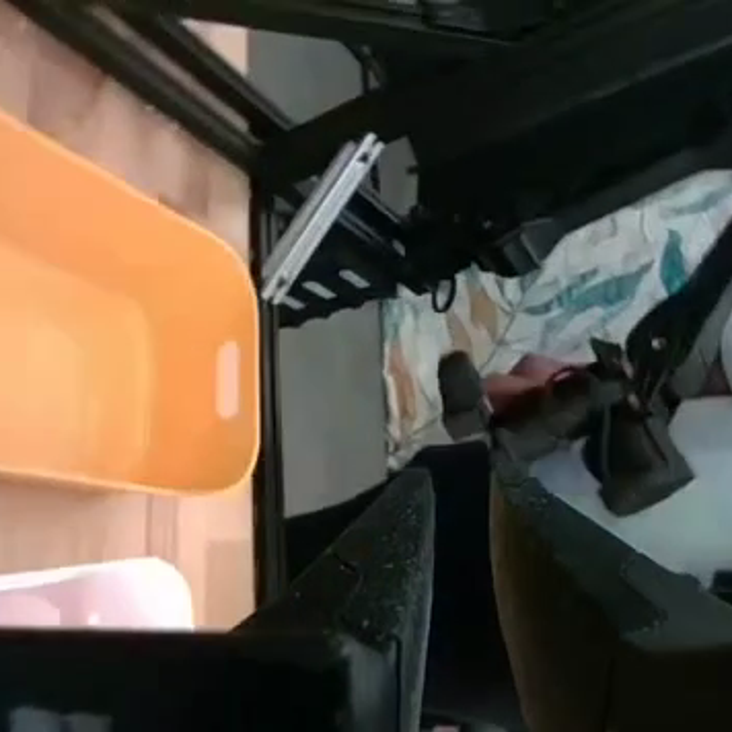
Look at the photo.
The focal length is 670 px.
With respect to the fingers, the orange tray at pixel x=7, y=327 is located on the left.
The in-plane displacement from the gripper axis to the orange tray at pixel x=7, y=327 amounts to 20.5 cm to the left and 3.5 cm down.
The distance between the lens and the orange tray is 33.1 cm.
